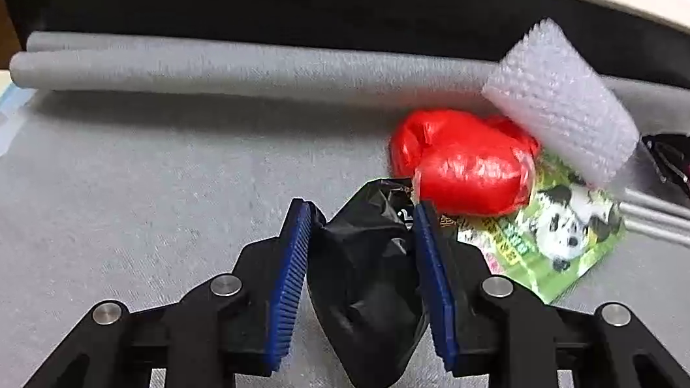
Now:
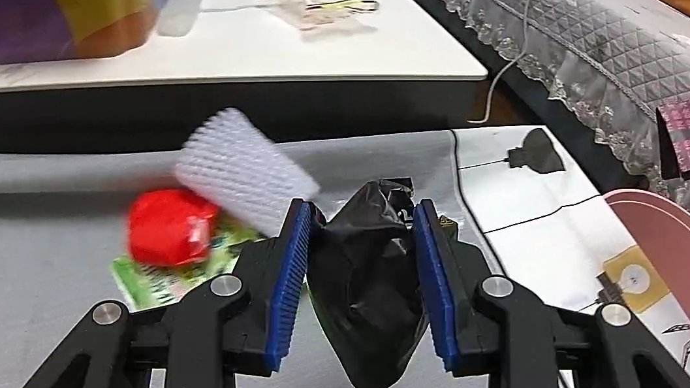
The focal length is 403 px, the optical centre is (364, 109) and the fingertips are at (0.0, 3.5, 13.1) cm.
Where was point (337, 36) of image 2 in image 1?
out of view
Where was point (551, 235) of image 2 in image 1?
out of view
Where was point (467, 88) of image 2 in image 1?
out of view
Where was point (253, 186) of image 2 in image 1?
[592, 119]
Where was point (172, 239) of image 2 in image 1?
[495, 177]
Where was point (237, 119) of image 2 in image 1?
[558, 33]
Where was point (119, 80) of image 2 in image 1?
out of view
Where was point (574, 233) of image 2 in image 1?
out of view
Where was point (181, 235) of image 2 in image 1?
[506, 173]
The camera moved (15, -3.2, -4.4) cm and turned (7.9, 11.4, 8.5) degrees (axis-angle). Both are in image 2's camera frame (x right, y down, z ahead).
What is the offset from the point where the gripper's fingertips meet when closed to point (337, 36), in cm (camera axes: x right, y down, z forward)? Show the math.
Match in image 1: out of view, so can't triangulate
Depth by eye ≈ 36.2 cm
Right of the camera = (x - centre x) · depth / focal length = (337 - 364) · 36.2 / 403 = -2.4 cm
Down from the camera = (y - centre y) · depth / focal length = (36 - 109) · 36.2 / 403 = -6.6 cm
From the fingertips = (right, down, depth) - fingertips = (-2.4, -6.6, 36.2) - (0.0, 3.5, 13.1) = (-2.4, -10.1, 23.1) cm
Is that point where the fingertips would close? no
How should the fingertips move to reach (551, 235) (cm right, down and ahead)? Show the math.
Match in image 1: out of view, so can't triangulate
Depth by eye ≈ 30.7 cm
Right of the camera ≈ 16.1 cm
Down from the camera ≈ 10.8 cm
From the fingertips = (right, down, depth) - fingertips = (16.1, 10.8, 30.7) - (0.0, 3.5, 13.1) = (16.1, 7.3, 17.6) cm
Is that point where the fingertips would close? no
